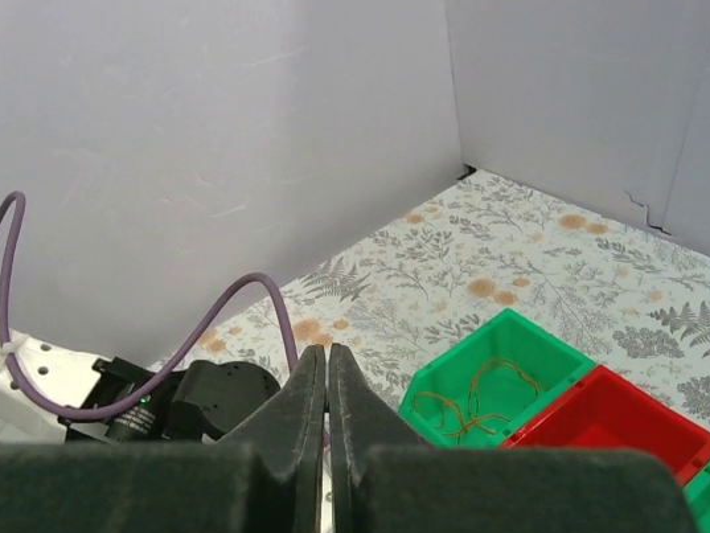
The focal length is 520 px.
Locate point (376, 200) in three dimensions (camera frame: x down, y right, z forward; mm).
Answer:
(-122, 38, 976)

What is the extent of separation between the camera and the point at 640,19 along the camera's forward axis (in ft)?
2.165

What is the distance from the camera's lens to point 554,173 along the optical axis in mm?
884

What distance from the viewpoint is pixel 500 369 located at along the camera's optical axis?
61.8 centimetres

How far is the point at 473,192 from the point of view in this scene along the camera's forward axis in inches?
37.86

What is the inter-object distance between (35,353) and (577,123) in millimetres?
771

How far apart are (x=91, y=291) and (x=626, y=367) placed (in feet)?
2.341

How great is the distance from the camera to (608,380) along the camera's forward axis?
50.7 cm

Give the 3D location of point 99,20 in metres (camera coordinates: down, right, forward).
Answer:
(-0.292, -0.303, 0.613)

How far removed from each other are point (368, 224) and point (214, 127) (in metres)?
0.353

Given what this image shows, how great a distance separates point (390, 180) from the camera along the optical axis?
0.978 m

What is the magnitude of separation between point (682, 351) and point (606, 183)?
30.5 cm

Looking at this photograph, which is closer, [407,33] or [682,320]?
[682,320]

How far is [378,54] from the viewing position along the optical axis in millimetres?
854

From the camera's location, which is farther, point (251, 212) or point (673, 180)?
point (251, 212)

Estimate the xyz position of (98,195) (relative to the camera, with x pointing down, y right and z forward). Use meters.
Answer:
(-0.097, -0.347, 0.690)

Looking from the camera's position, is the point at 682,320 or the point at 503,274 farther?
the point at 503,274

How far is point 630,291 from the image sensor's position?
69.3 cm

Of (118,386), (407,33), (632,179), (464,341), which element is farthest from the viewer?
(407,33)

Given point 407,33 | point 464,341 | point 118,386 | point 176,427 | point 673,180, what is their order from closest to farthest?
point 176,427 < point 118,386 < point 464,341 < point 673,180 < point 407,33

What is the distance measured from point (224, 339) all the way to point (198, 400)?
48.9 cm

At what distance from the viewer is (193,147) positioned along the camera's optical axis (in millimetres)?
740

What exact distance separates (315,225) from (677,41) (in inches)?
22.32
